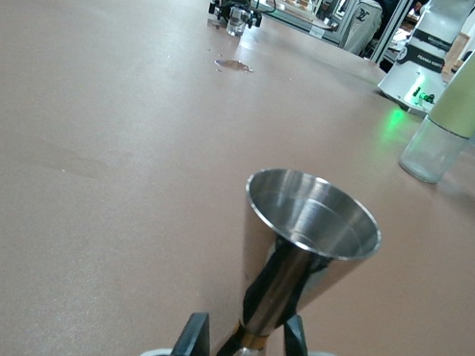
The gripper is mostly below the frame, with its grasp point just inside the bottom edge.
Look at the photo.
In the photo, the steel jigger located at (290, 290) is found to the right of the gripper.
